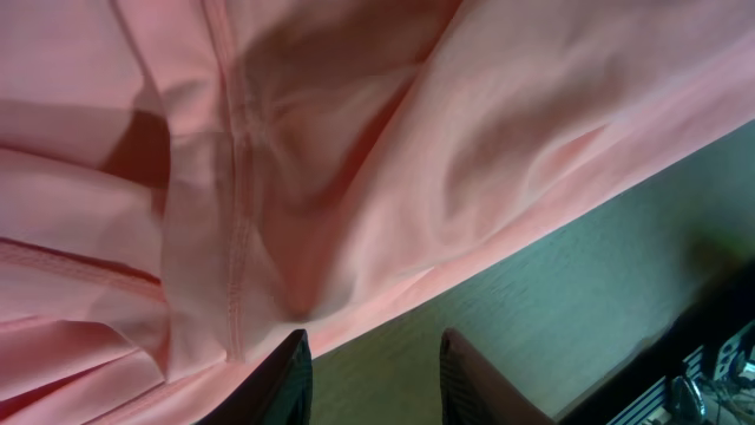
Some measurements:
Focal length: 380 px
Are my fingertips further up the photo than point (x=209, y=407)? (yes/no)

Yes

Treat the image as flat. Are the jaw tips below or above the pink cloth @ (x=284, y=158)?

Below

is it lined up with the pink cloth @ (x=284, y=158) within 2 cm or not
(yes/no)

No

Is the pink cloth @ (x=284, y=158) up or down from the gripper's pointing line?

Up

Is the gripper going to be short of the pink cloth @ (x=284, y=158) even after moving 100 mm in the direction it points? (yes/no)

No

